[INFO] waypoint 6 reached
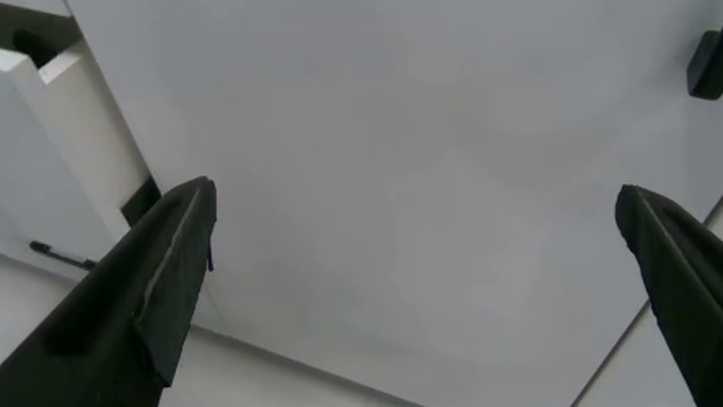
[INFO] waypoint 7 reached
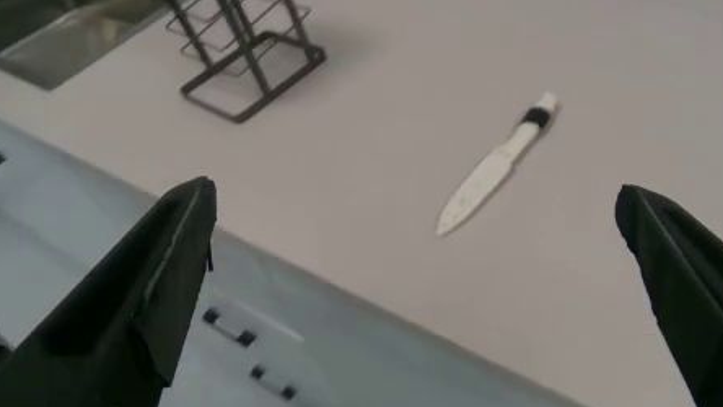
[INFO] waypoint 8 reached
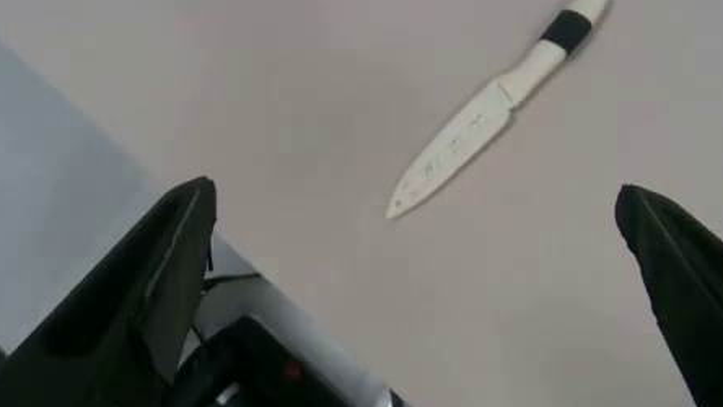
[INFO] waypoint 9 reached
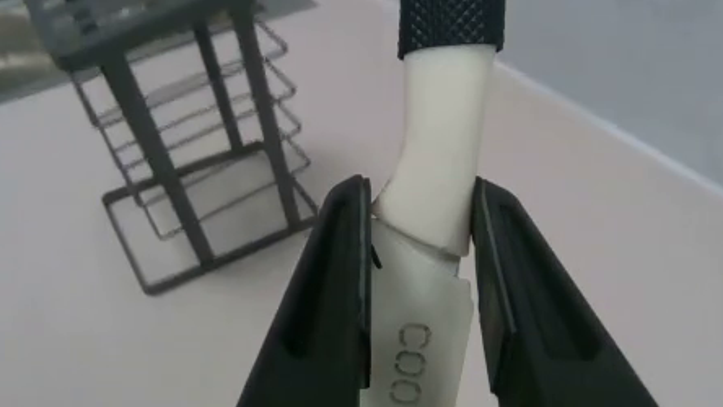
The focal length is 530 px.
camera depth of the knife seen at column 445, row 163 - 12.6 centimeters
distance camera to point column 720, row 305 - 42.7 centimeters
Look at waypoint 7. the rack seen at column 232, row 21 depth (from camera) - 56.4 centimeters
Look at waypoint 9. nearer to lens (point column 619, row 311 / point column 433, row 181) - point column 433, row 181
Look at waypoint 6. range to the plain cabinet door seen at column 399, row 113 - 30.2 centimeters
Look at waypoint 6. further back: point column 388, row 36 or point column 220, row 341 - point column 220, row 341
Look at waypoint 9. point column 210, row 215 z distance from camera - 46.4 centimeters
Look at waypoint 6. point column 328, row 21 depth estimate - 27.5 centimeters
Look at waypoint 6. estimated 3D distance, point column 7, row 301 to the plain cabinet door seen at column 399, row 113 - 78.1 centimeters
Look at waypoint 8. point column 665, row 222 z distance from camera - 10.8 centimeters
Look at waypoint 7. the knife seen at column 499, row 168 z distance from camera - 47.1 centimeters
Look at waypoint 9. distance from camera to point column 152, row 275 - 41.8 centimeters
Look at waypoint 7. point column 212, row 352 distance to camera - 125.0 centimeters
